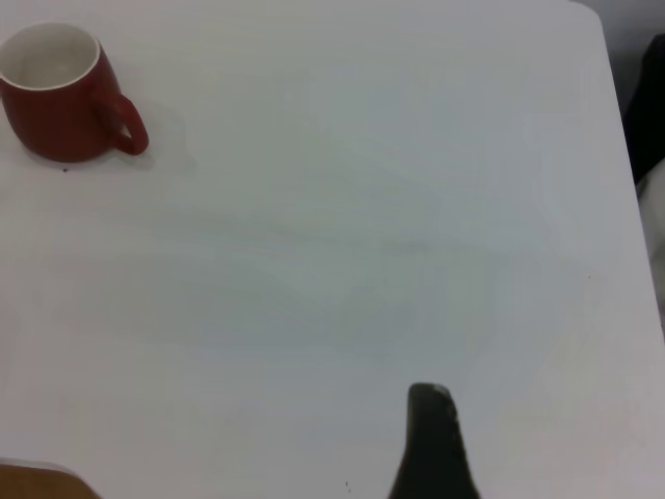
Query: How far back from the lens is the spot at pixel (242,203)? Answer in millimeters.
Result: Depth: 547 millimeters.
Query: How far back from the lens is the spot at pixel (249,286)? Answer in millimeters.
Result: Depth: 509 millimeters.
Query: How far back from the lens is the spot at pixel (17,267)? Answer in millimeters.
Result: Depth: 504 millimeters.
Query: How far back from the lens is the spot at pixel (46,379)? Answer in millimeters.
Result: Depth: 461 millimeters.
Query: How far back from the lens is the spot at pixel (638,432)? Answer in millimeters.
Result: Depth: 470 millimeters.
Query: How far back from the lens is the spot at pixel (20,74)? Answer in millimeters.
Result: Depth: 515 millimeters.
